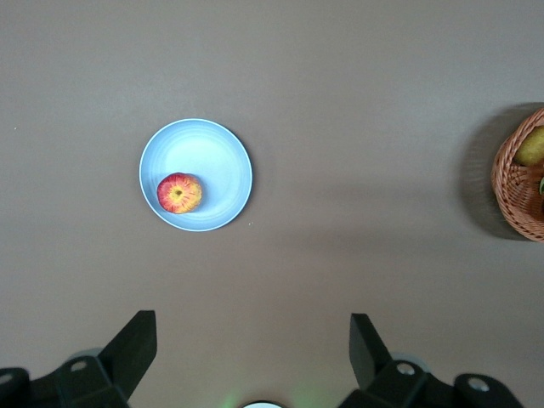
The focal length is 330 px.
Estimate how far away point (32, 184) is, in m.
0.61
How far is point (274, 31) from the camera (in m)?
0.56
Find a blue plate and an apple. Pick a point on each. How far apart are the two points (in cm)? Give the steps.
Blue plate: pixel (197, 148), depth ≈ 58.8 cm
Apple: pixel (180, 190), depth ≈ 54.7 cm
Gap across the image ≈ 8.0 cm
Depth gap = 58.8 − 54.7 = 4.1 cm
Total distance = √(gap across the image² + depth gap²) = √(8.0² + 4.1²) = 9.0 cm
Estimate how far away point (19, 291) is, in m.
0.65
